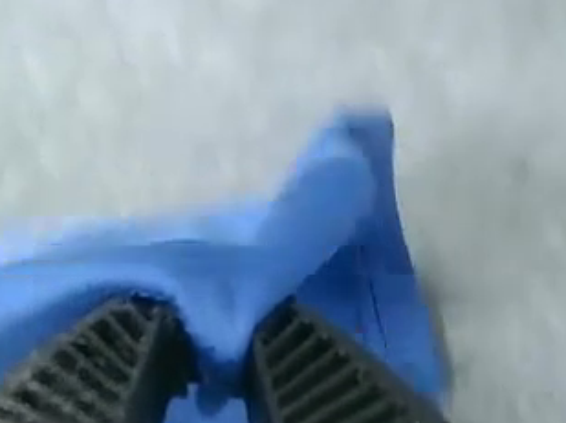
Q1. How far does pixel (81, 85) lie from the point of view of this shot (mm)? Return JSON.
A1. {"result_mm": 335}

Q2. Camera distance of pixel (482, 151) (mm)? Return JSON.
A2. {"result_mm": 305}

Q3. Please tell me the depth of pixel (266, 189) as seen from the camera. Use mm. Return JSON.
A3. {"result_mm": 312}

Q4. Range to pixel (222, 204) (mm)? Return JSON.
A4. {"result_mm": 313}

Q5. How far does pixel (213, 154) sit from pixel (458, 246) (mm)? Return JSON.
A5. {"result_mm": 97}

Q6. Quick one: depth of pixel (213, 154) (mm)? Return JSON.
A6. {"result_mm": 319}

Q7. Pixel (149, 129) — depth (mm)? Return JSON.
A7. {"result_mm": 325}

